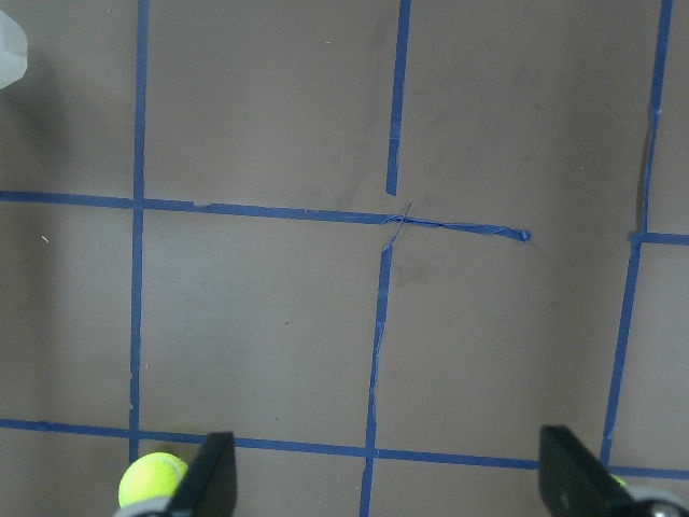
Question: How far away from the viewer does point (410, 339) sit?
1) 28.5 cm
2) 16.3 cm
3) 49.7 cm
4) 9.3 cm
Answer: 3) 49.7 cm

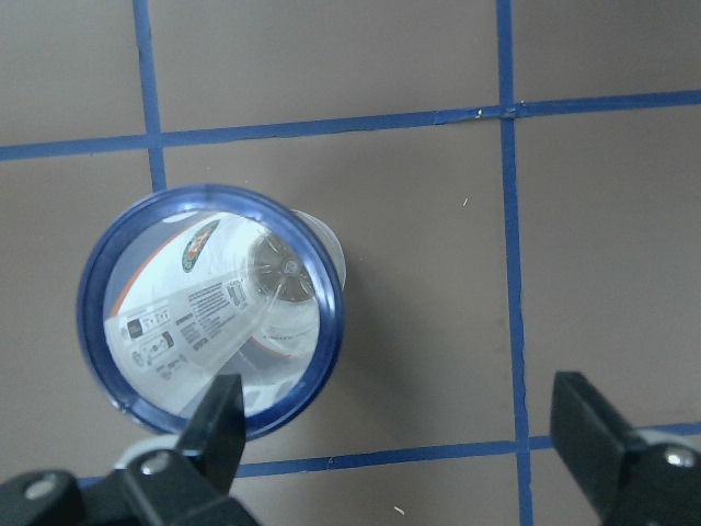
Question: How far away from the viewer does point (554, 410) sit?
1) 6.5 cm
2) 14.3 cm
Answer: 2) 14.3 cm

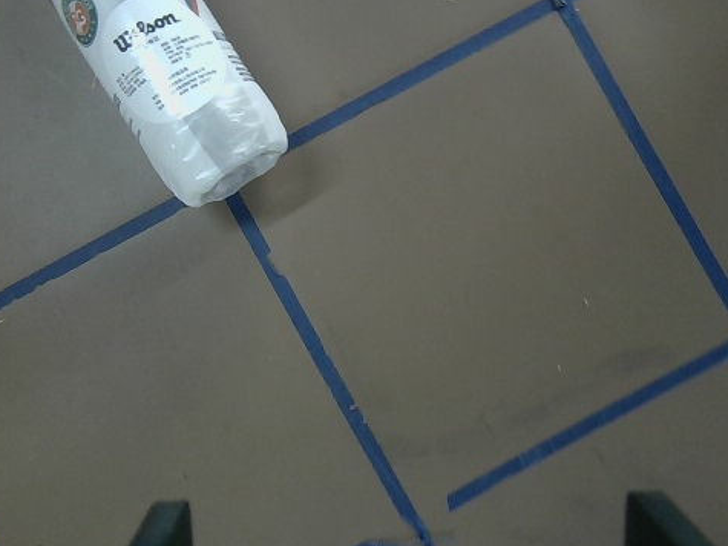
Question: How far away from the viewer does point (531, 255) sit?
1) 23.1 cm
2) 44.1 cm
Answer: 2) 44.1 cm

